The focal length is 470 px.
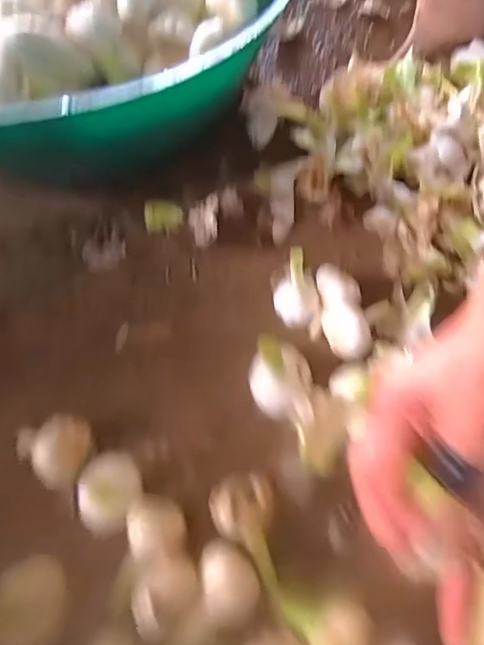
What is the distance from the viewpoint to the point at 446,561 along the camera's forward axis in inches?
10.12

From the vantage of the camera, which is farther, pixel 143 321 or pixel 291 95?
pixel 291 95

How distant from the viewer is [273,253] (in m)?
0.498

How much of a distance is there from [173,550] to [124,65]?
44.1 cm

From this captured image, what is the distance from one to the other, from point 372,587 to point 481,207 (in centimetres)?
33.3

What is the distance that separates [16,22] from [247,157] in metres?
0.262

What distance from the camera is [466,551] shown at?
0.255 m

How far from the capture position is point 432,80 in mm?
453

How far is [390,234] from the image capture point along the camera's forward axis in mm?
477

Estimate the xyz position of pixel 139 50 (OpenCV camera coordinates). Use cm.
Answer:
(-11.3, -29.5, 48.3)

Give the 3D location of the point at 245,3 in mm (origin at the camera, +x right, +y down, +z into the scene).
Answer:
(1, -355, 471)

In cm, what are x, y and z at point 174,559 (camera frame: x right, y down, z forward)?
(-4.2, 15.5, 38.3)

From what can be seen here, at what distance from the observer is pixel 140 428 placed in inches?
17.52

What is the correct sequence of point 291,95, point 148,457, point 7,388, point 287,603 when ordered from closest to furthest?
point 287,603
point 148,457
point 7,388
point 291,95

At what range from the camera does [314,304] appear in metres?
0.446

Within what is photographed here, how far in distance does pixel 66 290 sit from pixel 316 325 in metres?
0.251

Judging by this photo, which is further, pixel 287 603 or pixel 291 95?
pixel 291 95

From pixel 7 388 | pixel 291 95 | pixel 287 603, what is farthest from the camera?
pixel 291 95

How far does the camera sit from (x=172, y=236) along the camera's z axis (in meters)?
0.506

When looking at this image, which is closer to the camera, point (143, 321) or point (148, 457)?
point (148, 457)

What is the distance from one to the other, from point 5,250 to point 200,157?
21.8 centimetres

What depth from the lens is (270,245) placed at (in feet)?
1.647

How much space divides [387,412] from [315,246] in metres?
0.271
